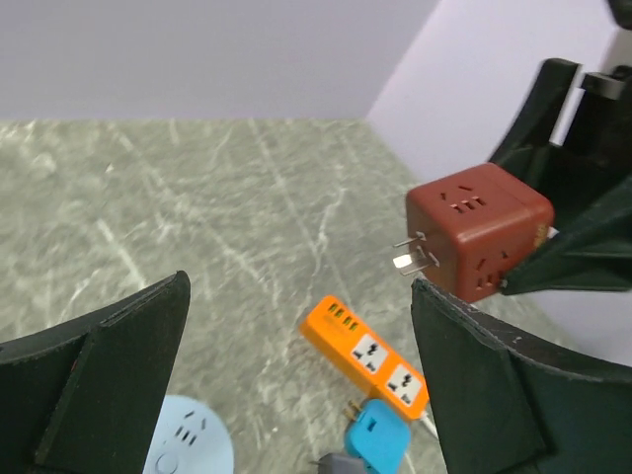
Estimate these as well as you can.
hmm, the round pale blue socket hub at (192, 443)... left of my hand or right? Tell me briefly.
Should be left.

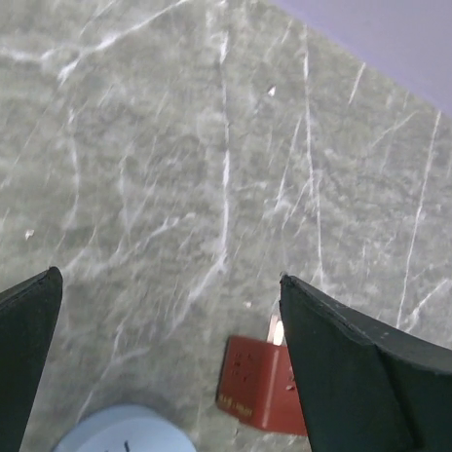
hmm, the round pale blue socket hub at (126, 435)... left of my hand or right? Tell me briefly.
Should be left.

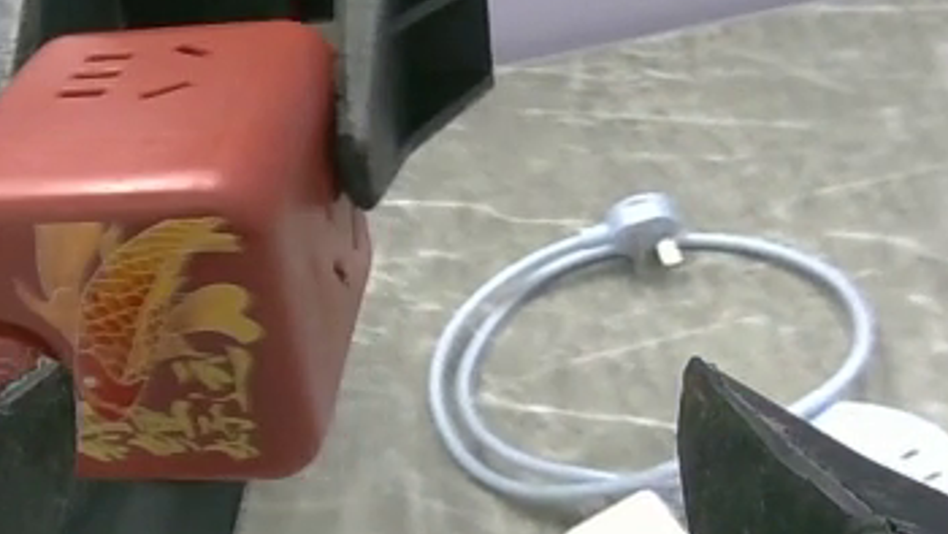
hmm, the glossy red cube adapter at (136, 220)... left of my hand or right? Tell me briefly.
Should be left.

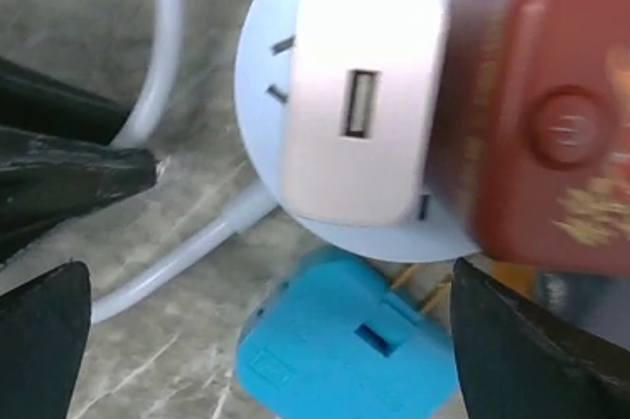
hmm, the white USB plug at (371, 26)... left of my hand or right? Tell me briefly.
Should be right.

